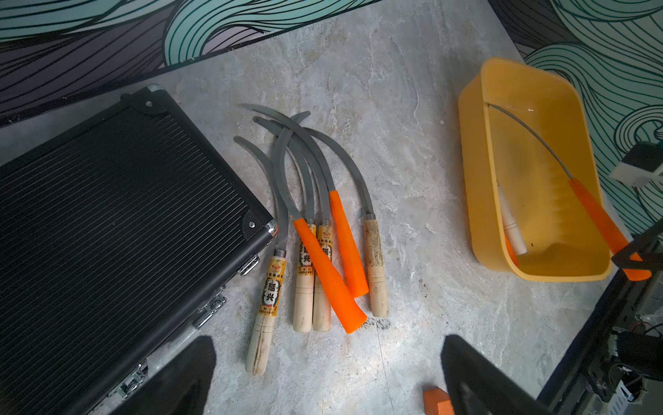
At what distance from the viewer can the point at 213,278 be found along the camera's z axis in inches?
9.29

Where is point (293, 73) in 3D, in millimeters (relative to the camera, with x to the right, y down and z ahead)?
(-54, -207, 374)

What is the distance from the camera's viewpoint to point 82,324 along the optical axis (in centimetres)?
20.3

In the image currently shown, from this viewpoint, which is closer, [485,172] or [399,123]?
[485,172]

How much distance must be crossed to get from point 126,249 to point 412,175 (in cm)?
39.2

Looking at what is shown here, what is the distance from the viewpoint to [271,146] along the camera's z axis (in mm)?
341

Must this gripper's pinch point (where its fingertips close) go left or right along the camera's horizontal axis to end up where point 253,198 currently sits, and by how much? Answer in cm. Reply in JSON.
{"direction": "left", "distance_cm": 8.2}

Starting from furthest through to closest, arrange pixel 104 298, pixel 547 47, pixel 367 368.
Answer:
pixel 547 47 > pixel 367 368 > pixel 104 298

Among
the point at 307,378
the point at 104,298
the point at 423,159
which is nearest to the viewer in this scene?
the point at 104,298

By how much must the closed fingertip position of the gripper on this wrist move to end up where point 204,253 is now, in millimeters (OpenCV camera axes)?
(-126, -10, 142)

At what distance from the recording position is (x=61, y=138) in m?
0.22

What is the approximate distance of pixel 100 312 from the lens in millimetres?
208

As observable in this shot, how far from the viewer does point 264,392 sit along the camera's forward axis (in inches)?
11.21

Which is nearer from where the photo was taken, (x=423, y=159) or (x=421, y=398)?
(x=421, y=398)

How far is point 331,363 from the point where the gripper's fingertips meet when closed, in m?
0.26

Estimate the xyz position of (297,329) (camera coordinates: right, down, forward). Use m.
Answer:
(-0.036, 0.137, 0.287)

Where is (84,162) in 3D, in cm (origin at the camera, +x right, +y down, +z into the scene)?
(-23.4, -4.4, 22.4)

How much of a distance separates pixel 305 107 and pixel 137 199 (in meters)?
0.25

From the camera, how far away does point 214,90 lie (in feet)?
1.10

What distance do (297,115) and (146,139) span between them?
195mm

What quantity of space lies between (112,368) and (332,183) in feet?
0.97

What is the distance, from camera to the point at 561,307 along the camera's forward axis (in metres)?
0.44

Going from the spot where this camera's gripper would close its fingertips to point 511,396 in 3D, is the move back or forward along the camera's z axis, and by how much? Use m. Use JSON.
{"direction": "back", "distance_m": 0.032}

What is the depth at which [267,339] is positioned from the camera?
276 mm

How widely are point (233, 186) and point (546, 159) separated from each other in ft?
1.99

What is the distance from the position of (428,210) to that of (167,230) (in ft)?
1.21

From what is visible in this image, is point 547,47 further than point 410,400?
Yes
